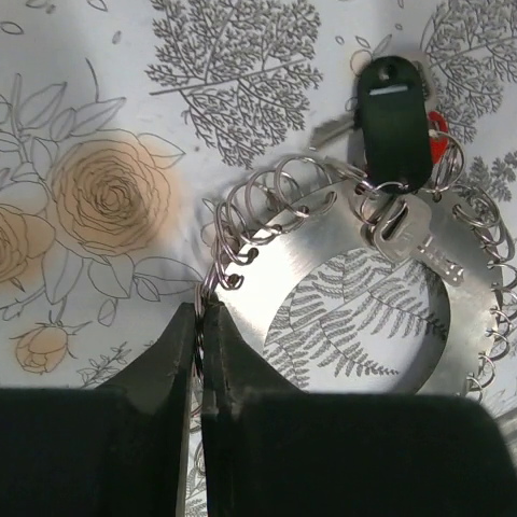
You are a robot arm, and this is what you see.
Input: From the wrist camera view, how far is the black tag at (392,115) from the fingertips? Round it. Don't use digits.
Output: Ten centimetres.
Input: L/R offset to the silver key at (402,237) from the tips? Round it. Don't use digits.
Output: Right eight centimetres.
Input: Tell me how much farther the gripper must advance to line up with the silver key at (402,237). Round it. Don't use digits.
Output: Three centimetres.
